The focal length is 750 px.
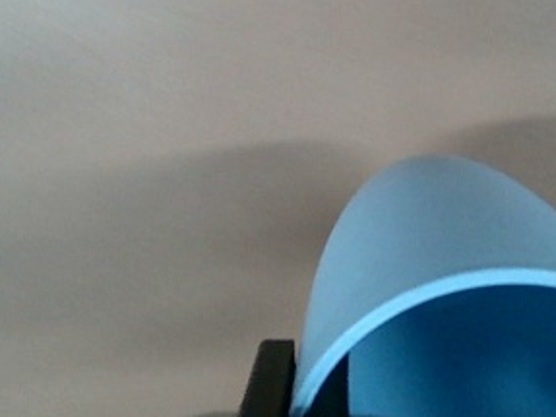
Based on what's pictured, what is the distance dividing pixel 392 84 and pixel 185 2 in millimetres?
81

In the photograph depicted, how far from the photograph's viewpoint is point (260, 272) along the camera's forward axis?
0.984 ft

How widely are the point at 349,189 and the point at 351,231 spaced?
10.5cm

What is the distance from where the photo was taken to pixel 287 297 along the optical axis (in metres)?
0.302

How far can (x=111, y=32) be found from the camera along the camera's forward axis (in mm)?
277

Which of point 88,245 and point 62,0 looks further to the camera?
point 88,245

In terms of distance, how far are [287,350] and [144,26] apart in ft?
0.518

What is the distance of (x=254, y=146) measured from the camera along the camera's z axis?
285 mm

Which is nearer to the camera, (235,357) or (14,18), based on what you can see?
(14,18)

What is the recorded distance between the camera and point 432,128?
0.277 meters

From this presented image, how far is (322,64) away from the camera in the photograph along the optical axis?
27.4 centimetres

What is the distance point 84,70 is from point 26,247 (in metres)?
0.074

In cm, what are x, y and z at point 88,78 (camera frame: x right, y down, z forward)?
(-7.0, -4.9, 28.3)

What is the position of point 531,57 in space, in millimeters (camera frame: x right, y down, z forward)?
(94, -55, 266)

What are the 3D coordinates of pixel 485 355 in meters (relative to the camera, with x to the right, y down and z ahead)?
(0.059, 0.042, 0.215)

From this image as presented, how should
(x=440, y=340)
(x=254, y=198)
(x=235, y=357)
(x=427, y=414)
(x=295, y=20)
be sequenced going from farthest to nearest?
1. (x=235, y=357)
2. (x=254, y=198)
3. (x=295, y=20)
4. (x=440, y=340)
5. (x=427, y=414)

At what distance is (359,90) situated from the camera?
27.5 centimetres

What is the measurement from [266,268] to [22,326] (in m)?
0.101

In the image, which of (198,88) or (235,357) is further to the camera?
(235,357)

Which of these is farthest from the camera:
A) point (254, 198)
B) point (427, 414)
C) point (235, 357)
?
point (235, 357)

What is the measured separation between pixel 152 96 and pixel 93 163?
0.035m

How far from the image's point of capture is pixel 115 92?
283mm

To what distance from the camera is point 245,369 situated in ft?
1.028
